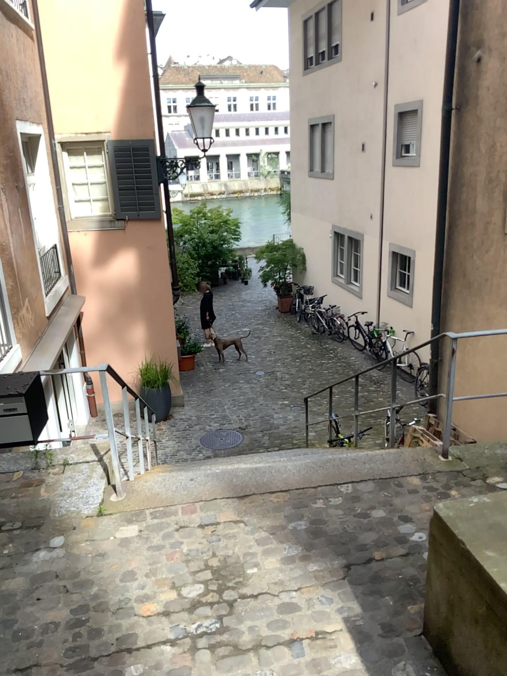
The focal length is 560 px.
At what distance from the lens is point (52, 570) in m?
2.95

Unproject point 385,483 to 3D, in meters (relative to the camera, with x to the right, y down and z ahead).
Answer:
(0.86, 0.98, 3.60)

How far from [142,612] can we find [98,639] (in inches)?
9.0

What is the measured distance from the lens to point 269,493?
3.55 meters

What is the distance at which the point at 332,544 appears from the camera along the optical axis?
3047 millimetres

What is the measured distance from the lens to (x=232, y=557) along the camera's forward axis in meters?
2.99

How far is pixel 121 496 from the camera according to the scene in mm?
3580

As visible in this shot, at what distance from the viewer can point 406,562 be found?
2873 mm

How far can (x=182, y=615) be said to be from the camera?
2.62m

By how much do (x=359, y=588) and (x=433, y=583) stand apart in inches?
21.8

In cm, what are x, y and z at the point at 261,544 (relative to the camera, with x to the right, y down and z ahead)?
(5, 118, 308)

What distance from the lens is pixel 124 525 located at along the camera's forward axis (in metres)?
3.29

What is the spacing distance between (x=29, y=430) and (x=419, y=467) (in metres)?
2.47

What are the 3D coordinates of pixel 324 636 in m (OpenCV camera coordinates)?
(0.32, 1.35, 2.47)

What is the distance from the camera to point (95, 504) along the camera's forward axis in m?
3.51
